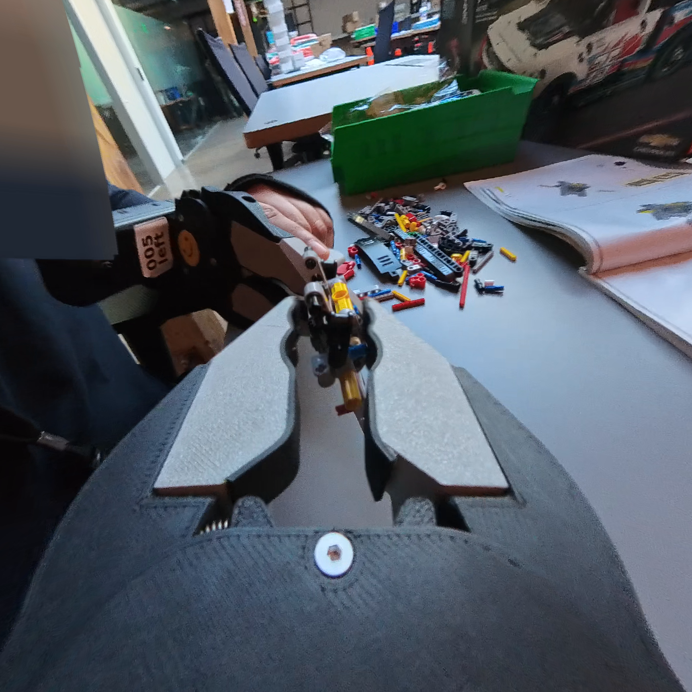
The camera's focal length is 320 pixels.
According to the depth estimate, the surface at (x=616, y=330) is 10 in from the camera.
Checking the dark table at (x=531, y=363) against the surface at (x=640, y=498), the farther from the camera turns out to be the dark table at (x=531, y=363).
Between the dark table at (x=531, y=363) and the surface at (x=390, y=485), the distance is 8 in.
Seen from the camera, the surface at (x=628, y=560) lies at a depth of 6 in.
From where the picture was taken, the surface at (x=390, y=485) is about 3 in away.
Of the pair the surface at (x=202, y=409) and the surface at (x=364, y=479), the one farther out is the surface at (x=364, y=479).
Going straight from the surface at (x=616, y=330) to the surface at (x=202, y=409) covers 11 in.
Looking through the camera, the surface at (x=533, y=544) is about 2 in away.
